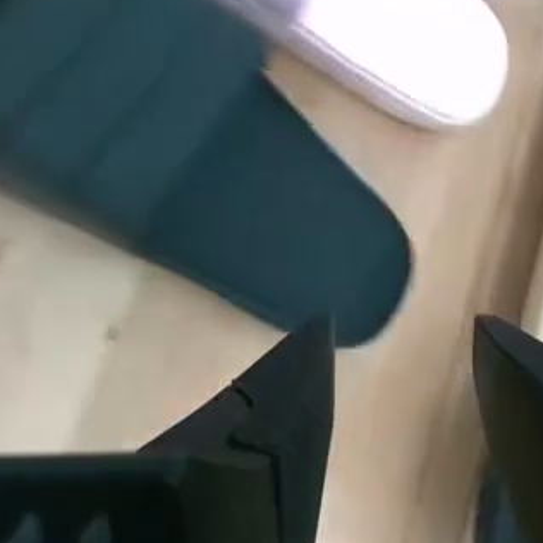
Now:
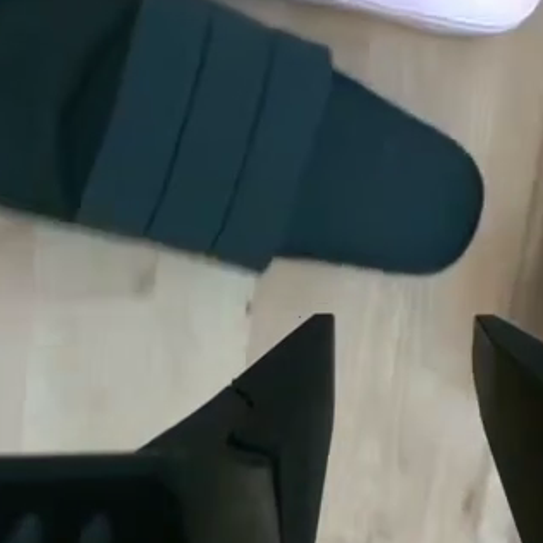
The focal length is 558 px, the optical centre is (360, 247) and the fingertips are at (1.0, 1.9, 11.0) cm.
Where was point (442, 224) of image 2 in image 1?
[364, 292]
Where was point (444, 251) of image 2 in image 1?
[362, 321]
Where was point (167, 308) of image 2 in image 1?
[8, 301]
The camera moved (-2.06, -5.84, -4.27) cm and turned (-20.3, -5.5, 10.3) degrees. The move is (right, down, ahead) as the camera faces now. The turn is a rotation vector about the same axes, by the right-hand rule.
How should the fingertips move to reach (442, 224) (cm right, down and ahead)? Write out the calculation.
Same point in image 1: (364, 292)
Lens distortion: small
Without the rotation = (364, 292) rotated by (20.3, 5.5, -10.3) degrees = (409, 84)
Shift in y = 84 - 224 = -140 px
Pixels from centre = 84 - 247 = -163 px
Depth = (focal length · move down - pixels from centre · move ahead) / shift = (558 · (-5.84) - (-163) · (-4.27)) / (-140) = (-3258.72 - 696.01) / (-140) = -3954.73 / (-140) = 28.2 cm
Right of the camera = (x - centre x) · depth / focal length = (442 - 360) · 28.2 / 558 = 4.1 cm
Down from the camera = (y - centre y) · depth / focal length = (224 - 247) · 28.2 / 558 = -1.2 cm
Offset = (right, down, depth) - fingertips = (4.1, -1.2, 28.2) - (1.0, 1.9, 11.0) = (3.1, -3.1, 17.2) cm
Between the fingers? no
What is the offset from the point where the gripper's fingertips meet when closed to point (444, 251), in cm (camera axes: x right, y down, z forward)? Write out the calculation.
Same point in image 1: (362, 321)
Lens distortion: small
Without the rotation = (362, 321) rotated by (20.3, 5.5, -10.3) degrees = (412, 115)
Shift in y = 115 - 251 = -136 px
Pixels from centre = 115 - 247 = -132 px
Depth = (focal length · move down - pixels from centre · move ahead) / shift = (558 · (-5.84) - (-132) · (-4.27)) / (-136) = (-3258.72 - 563.64) / (-136) = -3822.36 / (-136) = 28.1 cm
Right of the camera = (x - centre x) · depth / focal length = (444 - 360) · 28.1 / 558 = 4.2 cm
Down from the camera = (y - centre y) · depth / focal length = (251 - 247) · 28.1 / 558 = 0.2 cm
Offset = (right, down, depth) - fingertips = (4.2, 0.2, 28.1) - (1.0, 1.9, 11.0) = (3.2, -1.7, 17.1) cm
Between the fingers? no
